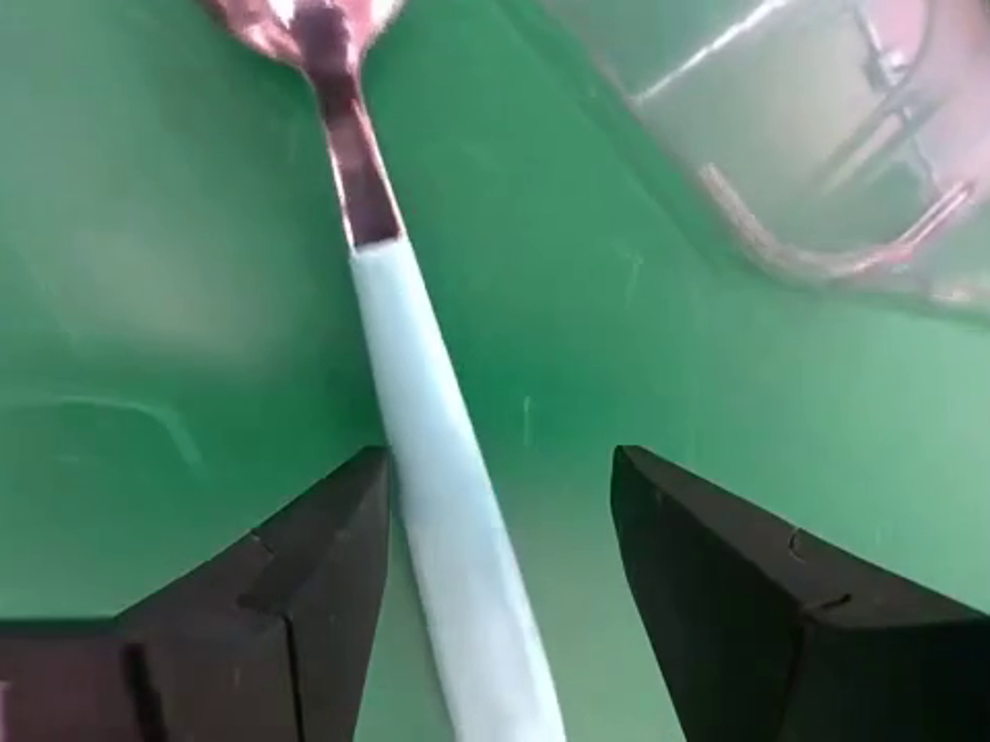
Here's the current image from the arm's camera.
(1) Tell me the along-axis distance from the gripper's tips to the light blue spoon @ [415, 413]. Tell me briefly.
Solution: About 0.7 cm.
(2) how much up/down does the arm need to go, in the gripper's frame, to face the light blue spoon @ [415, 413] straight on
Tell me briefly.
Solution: 0.9 cm up in the wrist view.
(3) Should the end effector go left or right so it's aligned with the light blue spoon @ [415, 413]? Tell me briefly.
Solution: Looks like left.
